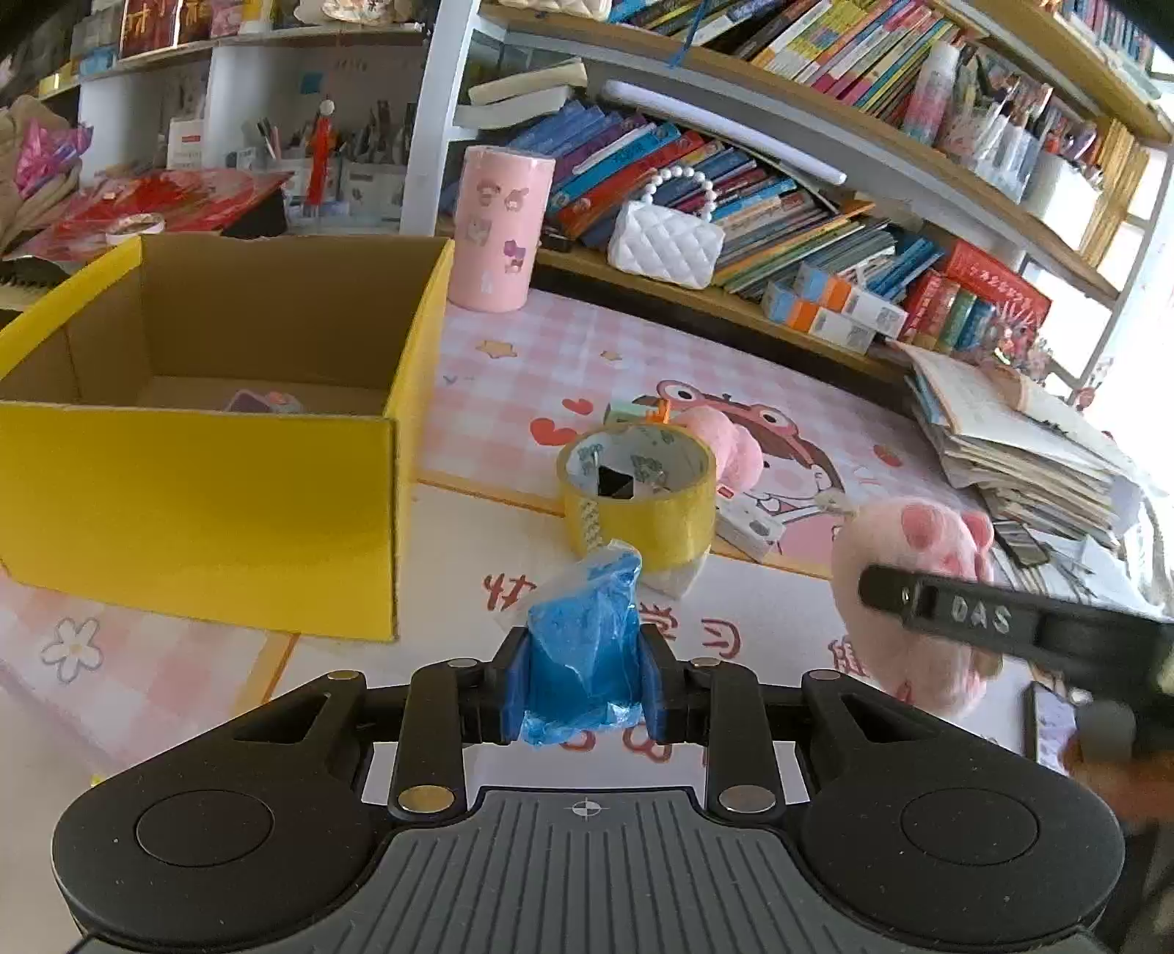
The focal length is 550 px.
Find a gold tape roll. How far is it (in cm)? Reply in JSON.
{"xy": [670, 525], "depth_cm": 26.5}
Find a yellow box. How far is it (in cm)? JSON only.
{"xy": [140, 494], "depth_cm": 15.3}
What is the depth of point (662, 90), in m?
0.545
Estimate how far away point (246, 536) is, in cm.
17.5
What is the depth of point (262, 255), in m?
0.285
